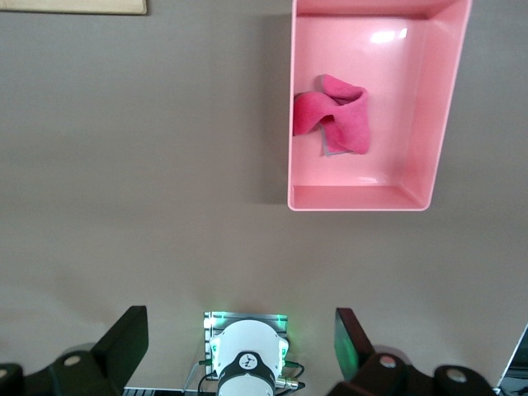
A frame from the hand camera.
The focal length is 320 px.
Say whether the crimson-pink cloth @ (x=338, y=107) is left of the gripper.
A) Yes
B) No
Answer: B
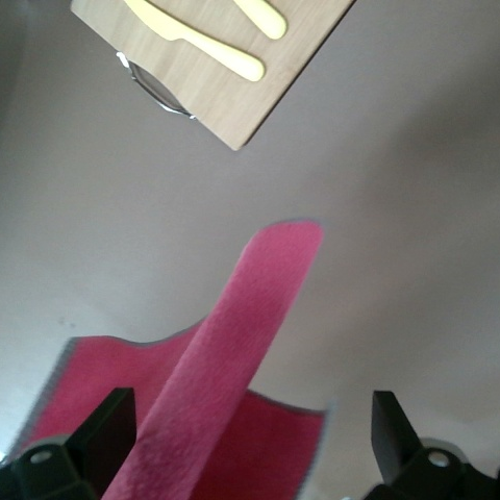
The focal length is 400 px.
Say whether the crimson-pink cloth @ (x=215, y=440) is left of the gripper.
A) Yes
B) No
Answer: A
